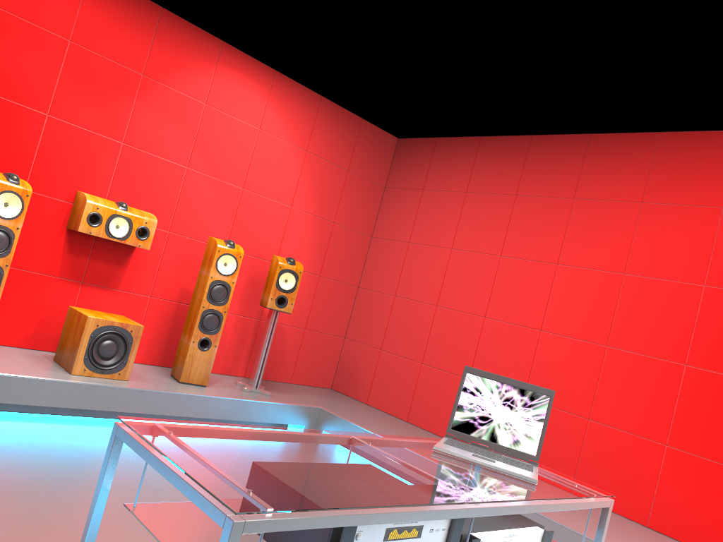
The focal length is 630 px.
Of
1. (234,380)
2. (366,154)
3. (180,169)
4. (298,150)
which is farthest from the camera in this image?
(366,154)

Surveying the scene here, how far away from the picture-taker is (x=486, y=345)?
4.84 meters

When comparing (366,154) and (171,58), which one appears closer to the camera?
(171,58)

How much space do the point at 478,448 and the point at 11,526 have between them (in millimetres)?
1699

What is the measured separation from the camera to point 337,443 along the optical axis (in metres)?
1.81

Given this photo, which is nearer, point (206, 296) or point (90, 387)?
point (90, 387)

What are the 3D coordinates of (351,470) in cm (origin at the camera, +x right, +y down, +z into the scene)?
(-3, 50, 156)

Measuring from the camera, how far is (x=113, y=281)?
4.42 meters

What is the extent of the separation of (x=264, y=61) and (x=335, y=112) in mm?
810

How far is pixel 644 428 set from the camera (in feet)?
12.7

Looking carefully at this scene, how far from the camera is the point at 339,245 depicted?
577 cm

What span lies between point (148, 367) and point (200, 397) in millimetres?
711

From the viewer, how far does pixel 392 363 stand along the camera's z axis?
5477 millimetres

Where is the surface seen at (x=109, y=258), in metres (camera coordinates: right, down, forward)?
(-1.76, -0.09, 4.39)

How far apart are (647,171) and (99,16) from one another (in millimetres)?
3798

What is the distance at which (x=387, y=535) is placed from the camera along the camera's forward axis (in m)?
1.43

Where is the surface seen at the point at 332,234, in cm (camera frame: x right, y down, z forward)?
(-26, -33, 570)

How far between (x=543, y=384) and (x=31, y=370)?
10.8ft

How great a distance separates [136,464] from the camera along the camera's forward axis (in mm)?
3231

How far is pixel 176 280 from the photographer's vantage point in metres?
4.74

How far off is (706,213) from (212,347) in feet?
11.1

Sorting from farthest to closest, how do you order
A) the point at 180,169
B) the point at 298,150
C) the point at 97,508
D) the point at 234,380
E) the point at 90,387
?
the point at 298,150, the point at 234,380, the point at 180,169, the point at 90,387, the point at 97,508

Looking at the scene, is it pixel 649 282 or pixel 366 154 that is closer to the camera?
pixel 649 282
